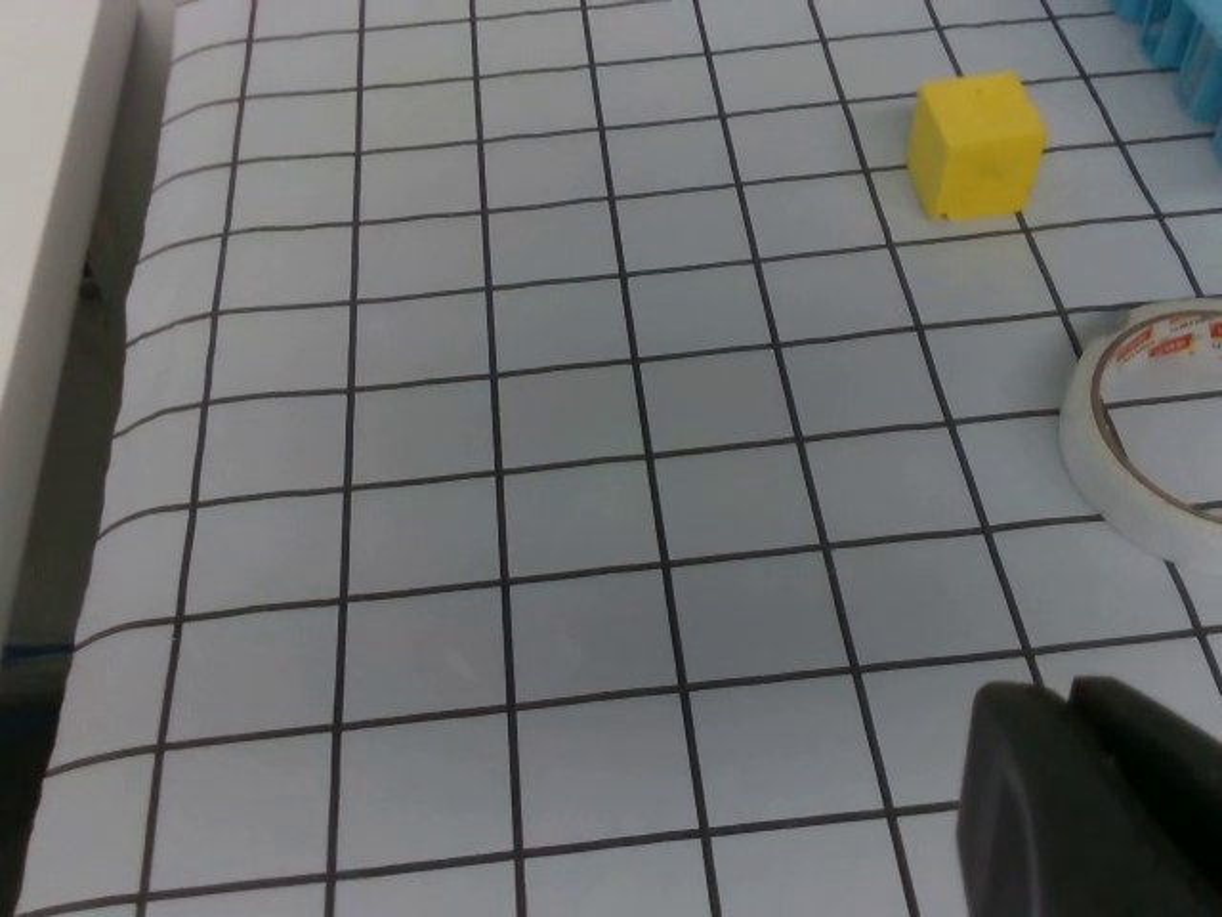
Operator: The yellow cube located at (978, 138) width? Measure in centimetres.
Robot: I'd put it at 5.3 centimetres.
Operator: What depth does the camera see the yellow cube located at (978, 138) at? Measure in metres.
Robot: The depth is 0.432 metres.
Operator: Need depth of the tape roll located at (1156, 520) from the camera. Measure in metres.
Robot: Estimated at 0.362 metres.
